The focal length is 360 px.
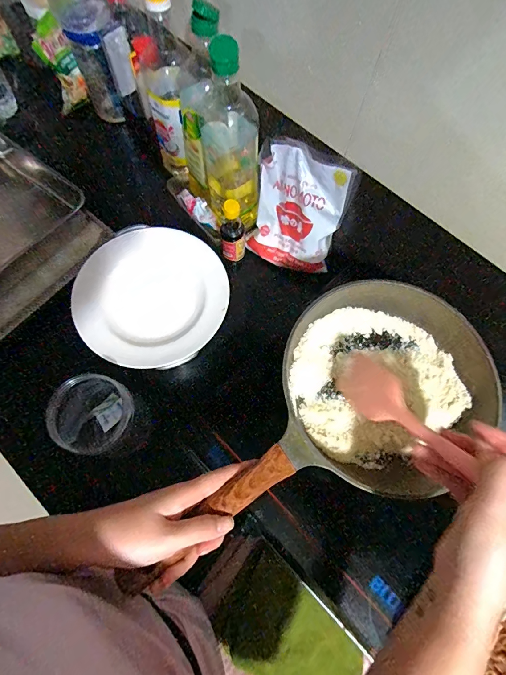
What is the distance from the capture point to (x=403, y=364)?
1.484 feet

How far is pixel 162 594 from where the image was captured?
14.68 inches

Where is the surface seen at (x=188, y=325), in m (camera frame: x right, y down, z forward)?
(-0.091, -0.017, 0.501)

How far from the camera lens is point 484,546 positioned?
246 mm

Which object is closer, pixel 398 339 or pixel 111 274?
pixel 398 339

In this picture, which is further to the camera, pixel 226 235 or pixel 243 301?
pixel 243 301

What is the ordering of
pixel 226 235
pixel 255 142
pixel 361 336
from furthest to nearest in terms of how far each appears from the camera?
1. pixel 226 235
2. pixel 255 142
3. pixel 361 336

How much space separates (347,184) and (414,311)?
0.199 meters

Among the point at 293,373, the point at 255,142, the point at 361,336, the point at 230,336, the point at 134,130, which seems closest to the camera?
the point at 293,373

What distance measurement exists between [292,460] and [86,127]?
86.0cm

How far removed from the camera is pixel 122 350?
486 mm

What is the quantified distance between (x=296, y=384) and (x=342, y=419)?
0.069m

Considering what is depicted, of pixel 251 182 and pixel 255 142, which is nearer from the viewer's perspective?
pixel 255 142

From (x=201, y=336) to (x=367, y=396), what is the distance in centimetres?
22.7

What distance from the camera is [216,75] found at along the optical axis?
440 mm

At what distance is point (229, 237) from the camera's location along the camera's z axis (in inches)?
23.03

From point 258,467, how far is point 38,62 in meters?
0.841

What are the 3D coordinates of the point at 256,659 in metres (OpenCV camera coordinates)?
(0.004, 0.393, 0.434)

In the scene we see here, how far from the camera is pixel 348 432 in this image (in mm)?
424

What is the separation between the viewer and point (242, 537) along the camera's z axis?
49.2 centimetres

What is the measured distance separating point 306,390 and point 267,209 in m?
0.327

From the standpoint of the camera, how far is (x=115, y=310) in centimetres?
51.6

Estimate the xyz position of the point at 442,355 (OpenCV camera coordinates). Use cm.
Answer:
(24.4, 2.3, 45.8)
